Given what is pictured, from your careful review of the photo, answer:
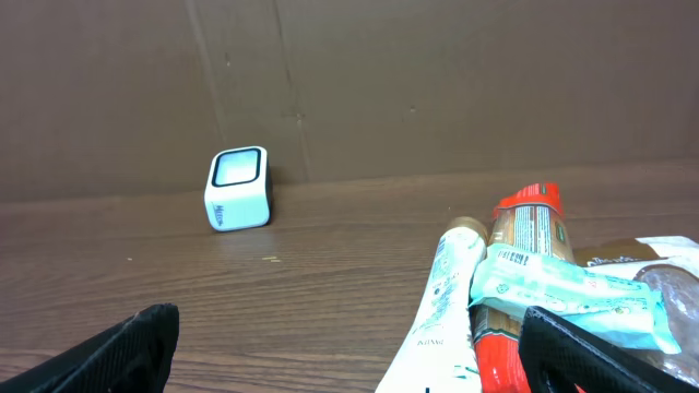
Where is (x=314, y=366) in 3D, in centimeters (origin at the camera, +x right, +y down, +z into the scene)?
(-2.7, 14.5, 29.8)

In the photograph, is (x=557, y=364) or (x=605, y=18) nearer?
(x=557, y=364)

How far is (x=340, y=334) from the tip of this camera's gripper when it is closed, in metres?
0.248

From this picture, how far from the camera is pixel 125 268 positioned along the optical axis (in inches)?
18.57

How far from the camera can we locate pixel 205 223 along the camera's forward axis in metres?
0.560

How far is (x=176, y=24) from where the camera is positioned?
57.1cm

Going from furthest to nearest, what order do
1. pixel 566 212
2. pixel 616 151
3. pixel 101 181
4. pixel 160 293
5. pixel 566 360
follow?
pixel 101 181
pixel 616 151
pixel 566 212
pixel 160 293
pixel 566 360

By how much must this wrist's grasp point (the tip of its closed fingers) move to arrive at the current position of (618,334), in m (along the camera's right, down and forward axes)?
(0.174, 0.054, 0.129)

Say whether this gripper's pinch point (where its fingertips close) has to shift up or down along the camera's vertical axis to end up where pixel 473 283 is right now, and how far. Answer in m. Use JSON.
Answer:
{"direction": "down", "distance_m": 0.037}

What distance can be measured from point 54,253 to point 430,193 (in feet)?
1.909

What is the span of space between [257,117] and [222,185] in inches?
6.25

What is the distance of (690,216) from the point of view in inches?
16.25

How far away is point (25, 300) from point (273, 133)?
1.339ft

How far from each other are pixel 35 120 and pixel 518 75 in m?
0.885

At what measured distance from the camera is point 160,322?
88 millimetres

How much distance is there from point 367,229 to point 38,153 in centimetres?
71.5

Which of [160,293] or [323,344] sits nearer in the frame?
[323,344]

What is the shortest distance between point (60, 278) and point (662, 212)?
774 mm

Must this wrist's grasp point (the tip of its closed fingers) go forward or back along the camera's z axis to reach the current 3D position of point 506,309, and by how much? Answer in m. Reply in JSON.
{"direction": "forward", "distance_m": 0.166}

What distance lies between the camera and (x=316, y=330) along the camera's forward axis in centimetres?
33.3

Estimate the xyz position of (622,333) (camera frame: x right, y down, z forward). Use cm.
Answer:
(17.5, 8.8, 22.3)

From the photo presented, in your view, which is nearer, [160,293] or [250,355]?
[250,355]

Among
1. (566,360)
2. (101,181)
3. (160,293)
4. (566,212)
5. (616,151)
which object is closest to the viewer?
(566,360)

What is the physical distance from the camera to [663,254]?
12.72 inches

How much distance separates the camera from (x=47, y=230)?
0.614m

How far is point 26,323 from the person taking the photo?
39.5 cm

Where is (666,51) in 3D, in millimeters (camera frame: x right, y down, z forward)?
(452, -202, 496)
